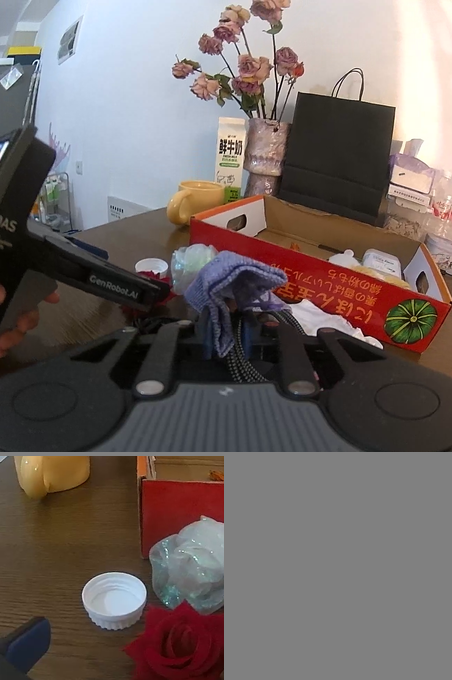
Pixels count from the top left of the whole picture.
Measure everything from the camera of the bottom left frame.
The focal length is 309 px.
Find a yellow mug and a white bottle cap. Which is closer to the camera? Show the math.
Yellow mug: pixel (50, 459), depth ≈ 33.1 cm
White bottle cap: pixel (114, 598), depth ≈ 19.9 cm
Depths: 19.9 < 33.1
Closer to the camera: white bottle cap
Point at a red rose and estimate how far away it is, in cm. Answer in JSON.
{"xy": [181, 657], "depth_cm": 14.5}
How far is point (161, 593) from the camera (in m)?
0.206
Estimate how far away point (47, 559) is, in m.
0.255
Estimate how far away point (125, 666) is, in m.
0.172
